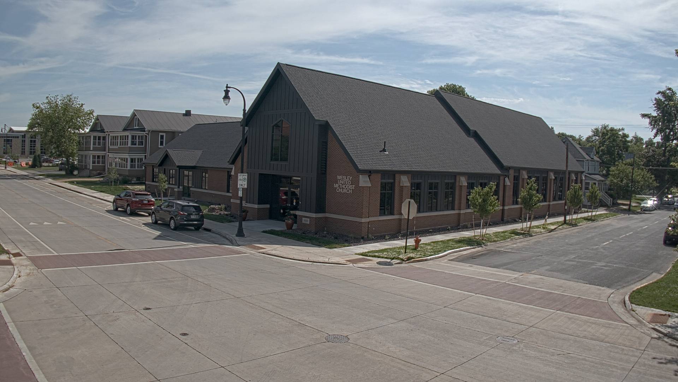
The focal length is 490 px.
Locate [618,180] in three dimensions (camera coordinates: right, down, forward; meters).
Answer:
(40.34, -1.45, 70.19)

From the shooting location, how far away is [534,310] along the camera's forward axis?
14.7m

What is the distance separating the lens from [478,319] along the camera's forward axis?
523 inches

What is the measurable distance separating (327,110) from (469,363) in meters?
21.0

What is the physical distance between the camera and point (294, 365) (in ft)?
30.3

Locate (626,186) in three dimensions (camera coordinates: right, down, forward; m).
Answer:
(41.00, -0.58, 69.31)

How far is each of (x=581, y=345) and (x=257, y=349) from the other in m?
7.61

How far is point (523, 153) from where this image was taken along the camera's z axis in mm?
43188

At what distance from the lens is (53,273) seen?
53.7ft

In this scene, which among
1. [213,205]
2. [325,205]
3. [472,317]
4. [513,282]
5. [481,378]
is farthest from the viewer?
[213,205]

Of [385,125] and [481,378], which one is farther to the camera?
[385,125]

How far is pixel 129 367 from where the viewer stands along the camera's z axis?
880cm

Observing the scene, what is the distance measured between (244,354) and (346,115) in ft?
70.7

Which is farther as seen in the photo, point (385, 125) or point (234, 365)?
point (385, 125)

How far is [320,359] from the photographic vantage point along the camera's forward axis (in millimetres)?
9586

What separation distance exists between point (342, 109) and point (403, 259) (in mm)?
11486

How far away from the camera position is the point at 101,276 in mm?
16219

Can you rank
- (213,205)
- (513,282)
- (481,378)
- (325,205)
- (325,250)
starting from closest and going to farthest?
1. (481,378)
2. (513,282)
3. (325,250)
4. (325,205)
5. (213,205)

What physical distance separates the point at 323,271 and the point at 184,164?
30.9 metres

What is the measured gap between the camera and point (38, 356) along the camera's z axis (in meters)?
9.22

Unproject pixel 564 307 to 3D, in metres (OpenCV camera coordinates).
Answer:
(7.10, 3.65, 15.33)

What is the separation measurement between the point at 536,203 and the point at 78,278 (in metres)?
28.5

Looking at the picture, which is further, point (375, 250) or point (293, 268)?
point (375, 250)
